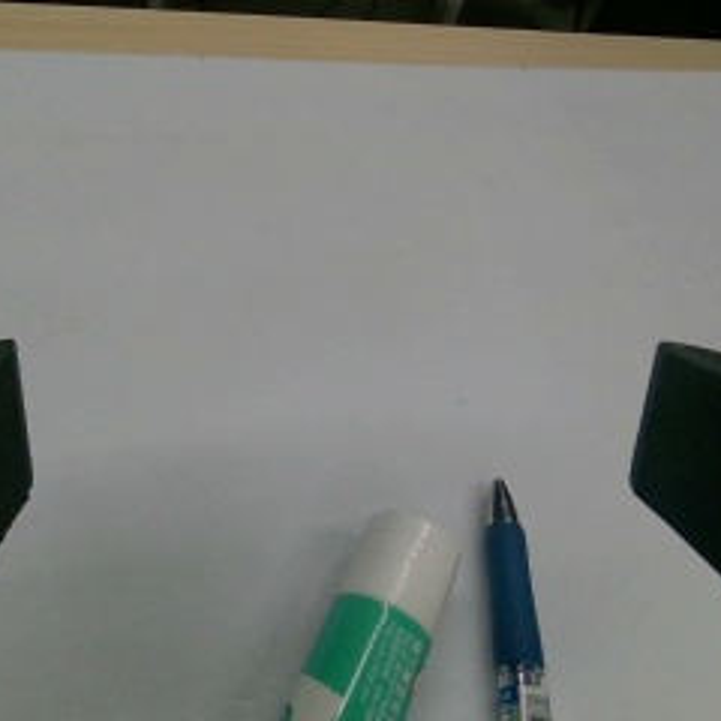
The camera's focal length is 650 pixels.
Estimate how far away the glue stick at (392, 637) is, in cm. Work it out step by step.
Real size ~ 2.4 cm
Edge pixels: (331, 610), (427, 653)
Apparent size = sqrt((427 - 331)**2 + (653 - 610)**2) = 105 px
Distance = focal length * real size / apparent size = 650 * 2.4 / 105 = 14.9 cm
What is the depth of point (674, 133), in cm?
37.9
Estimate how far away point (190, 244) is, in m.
0.250
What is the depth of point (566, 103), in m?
0.379
